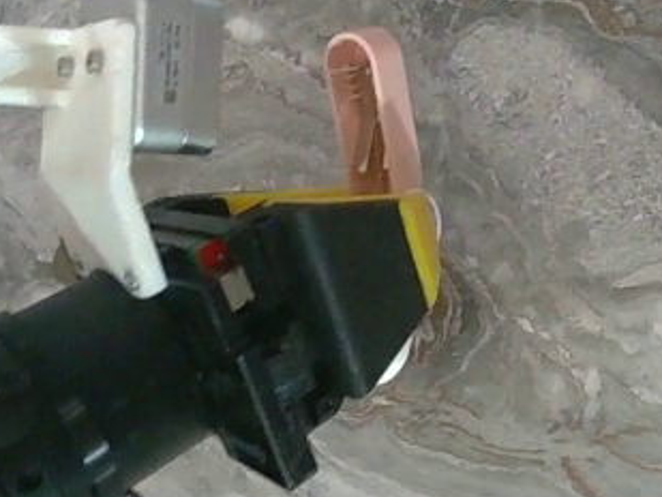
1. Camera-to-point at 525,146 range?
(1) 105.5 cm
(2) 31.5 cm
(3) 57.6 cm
2
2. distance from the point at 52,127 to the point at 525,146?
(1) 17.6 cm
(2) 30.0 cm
1
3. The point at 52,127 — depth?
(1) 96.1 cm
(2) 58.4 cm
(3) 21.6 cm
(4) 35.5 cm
3
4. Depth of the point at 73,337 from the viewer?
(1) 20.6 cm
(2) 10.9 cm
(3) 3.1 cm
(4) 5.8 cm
1
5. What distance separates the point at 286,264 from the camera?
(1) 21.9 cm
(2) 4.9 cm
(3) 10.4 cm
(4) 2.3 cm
1
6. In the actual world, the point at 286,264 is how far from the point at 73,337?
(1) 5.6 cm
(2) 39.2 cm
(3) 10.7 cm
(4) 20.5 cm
1
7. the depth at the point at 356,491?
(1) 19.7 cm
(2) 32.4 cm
2
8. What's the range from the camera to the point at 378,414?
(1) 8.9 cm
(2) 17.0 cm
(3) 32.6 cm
3
